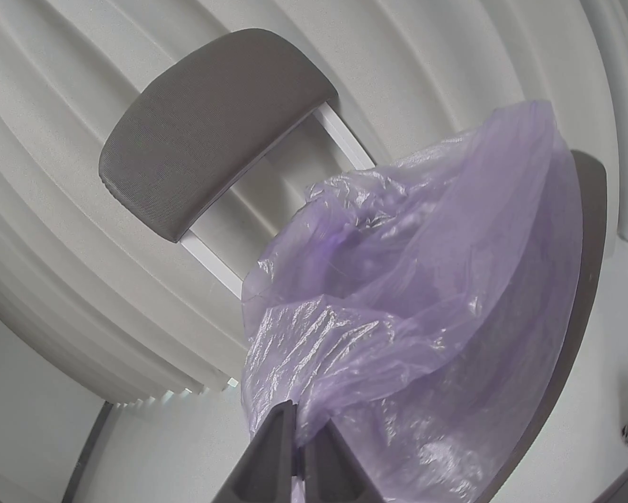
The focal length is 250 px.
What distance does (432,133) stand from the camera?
1.389 feet

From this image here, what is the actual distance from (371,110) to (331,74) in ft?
0.298

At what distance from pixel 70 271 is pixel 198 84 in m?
0.779

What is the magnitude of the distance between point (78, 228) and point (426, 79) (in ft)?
2.996

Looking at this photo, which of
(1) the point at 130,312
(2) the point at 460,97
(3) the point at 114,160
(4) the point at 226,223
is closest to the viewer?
(3) the point at 114,160

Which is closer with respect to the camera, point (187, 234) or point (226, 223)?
point (187, 234)

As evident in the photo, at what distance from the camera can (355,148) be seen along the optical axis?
0.461 metres

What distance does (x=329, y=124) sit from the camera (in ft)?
1.455

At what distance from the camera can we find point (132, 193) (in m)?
0.287

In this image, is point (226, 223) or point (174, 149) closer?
point (174, 149)

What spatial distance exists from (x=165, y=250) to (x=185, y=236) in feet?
0.868

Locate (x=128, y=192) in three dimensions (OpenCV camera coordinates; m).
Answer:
(-0.257, -0.089, 0.285)

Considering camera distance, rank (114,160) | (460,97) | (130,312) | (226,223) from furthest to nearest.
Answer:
(130,312)
(226,223)
(460,97)
(114,160)

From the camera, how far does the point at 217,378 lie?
939mm

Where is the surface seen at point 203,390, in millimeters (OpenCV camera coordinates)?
(-552, 694, 1035)

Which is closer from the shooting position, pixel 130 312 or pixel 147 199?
pixel 147 199

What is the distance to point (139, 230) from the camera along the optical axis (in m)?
0.513

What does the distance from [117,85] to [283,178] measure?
402mm

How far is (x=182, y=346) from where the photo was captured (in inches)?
32.43

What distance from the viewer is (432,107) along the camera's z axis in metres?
0.402

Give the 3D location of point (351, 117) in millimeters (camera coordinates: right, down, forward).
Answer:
(70, -241, 417)

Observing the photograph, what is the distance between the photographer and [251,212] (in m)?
0.516

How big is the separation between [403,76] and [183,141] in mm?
373
